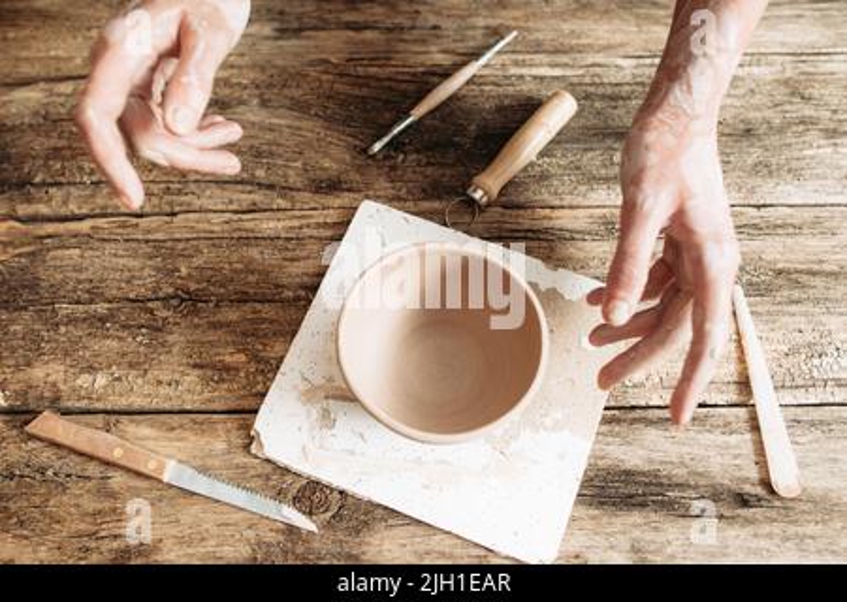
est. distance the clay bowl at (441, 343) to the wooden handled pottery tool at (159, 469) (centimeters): 20
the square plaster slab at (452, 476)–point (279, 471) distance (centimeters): 11
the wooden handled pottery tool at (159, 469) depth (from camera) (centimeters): 78
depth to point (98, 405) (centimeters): 81
